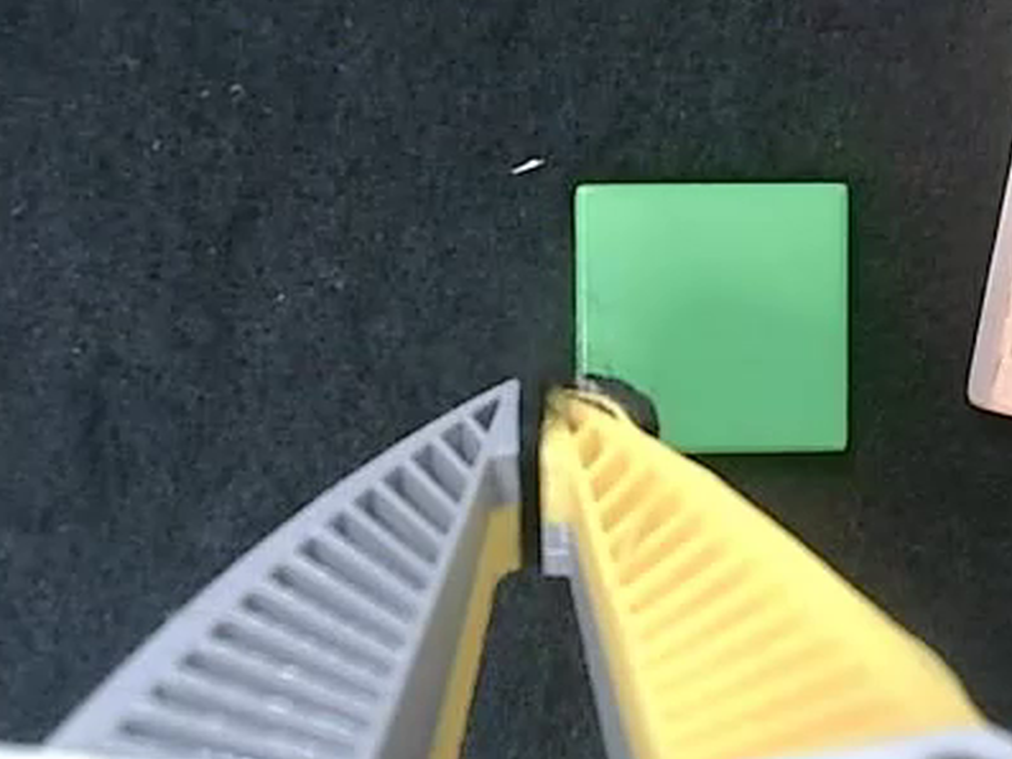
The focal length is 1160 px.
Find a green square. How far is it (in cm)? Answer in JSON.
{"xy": [707, 283], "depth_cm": 14.9}
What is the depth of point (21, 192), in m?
0.16
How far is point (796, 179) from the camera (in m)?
0.16
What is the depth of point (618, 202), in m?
0.15
